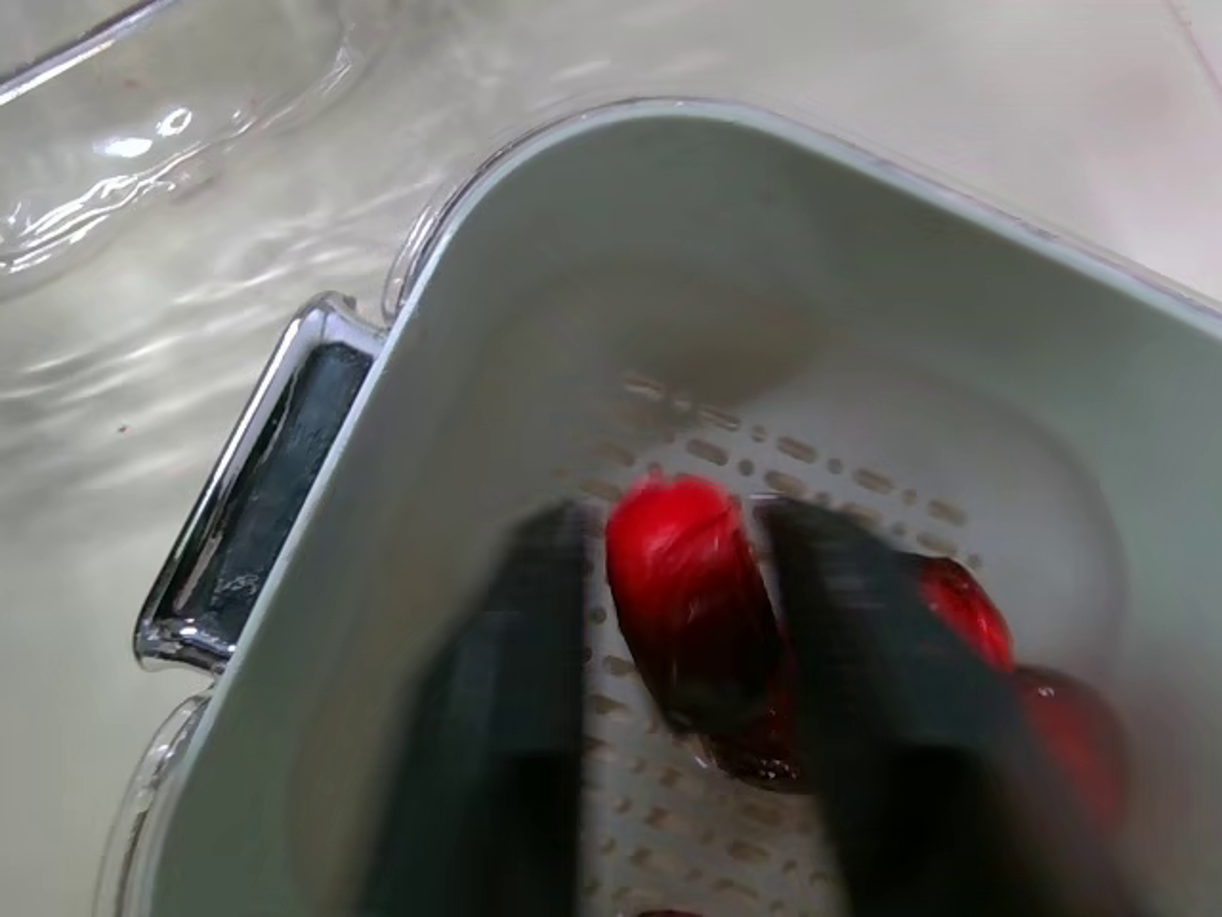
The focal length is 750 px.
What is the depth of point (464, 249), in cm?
9.5
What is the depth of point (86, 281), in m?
0.159
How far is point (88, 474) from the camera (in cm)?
15.3
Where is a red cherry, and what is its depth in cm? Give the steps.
Pixel: (690, 593)
Opposite edges: (649, 478), (733, 728)
Span in pixels = sqrt((733 - 649)^2 + (728 - 478)^2) = 264 px
True span: about 3.4 cm
Distance = focal length * true span / span in pixels = 750 * 3.4 / 264 = 9.7 cm
